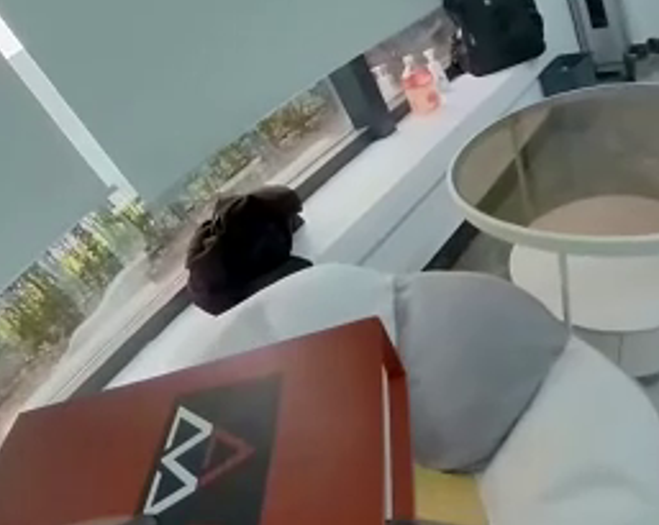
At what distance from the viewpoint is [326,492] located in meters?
0.09

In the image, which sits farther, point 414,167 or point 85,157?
point 414,167

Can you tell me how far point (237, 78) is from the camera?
94.5cm

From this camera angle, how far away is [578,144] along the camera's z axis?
0.87 metres

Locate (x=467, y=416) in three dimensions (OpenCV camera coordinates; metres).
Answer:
(0.208, 0.218, 0.532)

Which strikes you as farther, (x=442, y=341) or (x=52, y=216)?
(x=52, y=216)

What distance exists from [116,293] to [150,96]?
543 millimetres

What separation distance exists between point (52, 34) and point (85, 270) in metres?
0.59

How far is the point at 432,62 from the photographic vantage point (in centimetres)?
138.5

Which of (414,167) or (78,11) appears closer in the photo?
(78,11)

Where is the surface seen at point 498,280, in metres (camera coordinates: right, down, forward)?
(0.259, 0.022, 0.586)

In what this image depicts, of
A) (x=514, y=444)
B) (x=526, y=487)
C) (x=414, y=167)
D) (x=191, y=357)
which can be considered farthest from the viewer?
(x=414, y=167)

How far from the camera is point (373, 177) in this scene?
1128mm

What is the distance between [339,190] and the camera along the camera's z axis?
1161 mm

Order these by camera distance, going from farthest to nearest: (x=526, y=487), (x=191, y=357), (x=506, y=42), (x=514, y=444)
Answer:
(x=506, y=42)
(x=191, y=357)
(x=514, y=444)
(x=526, y=487)

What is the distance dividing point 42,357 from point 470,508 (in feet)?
3.53

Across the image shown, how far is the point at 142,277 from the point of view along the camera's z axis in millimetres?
1042

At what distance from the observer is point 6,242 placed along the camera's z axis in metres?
0.64

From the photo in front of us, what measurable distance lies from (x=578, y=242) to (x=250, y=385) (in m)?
0.54

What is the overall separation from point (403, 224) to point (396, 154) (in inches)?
9.87

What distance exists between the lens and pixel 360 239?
97.7cm

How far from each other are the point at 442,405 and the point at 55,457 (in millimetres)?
538

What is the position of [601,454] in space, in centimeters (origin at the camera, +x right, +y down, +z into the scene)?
(34.7, 22.1, 40.4)
